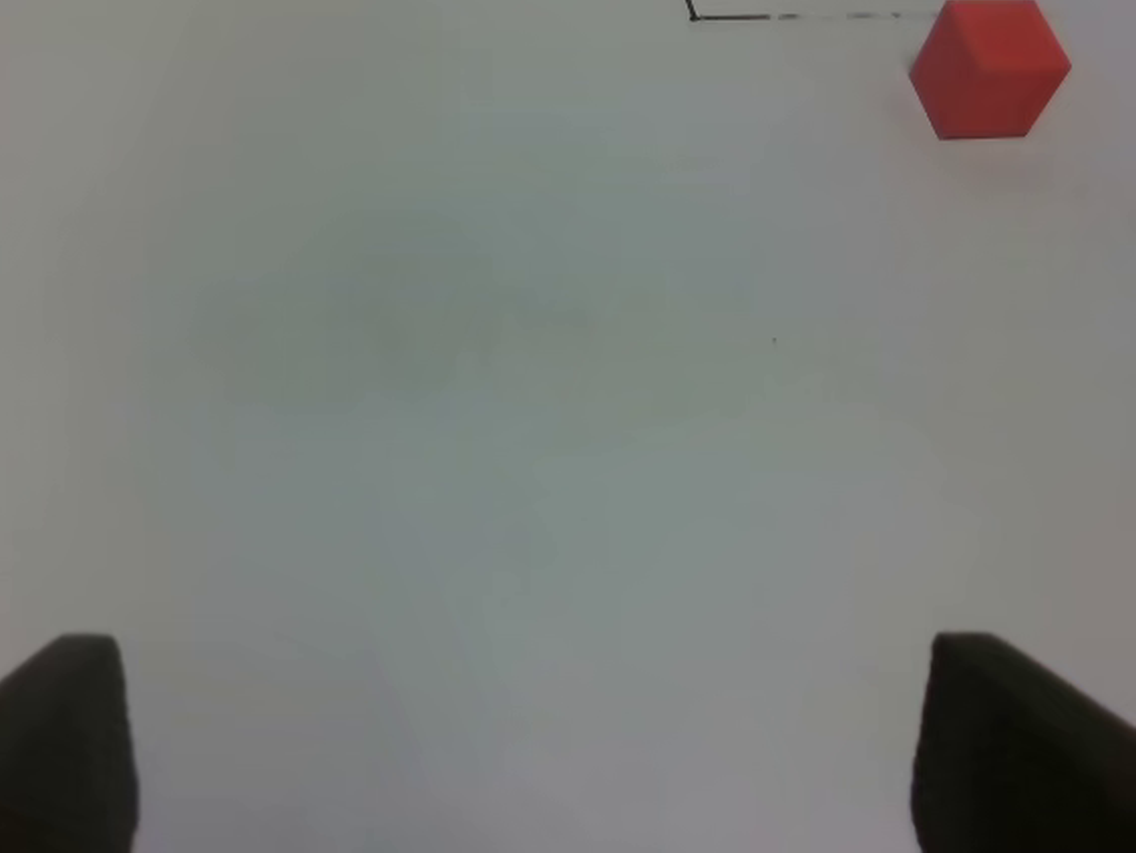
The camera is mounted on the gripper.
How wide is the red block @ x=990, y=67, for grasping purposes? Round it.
The red block @ x=990, y=67 is roughly 0.06m across.
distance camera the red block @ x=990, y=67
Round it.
In this image, the depth of the red block @ x=990, y=67 is roughly 0.48m.
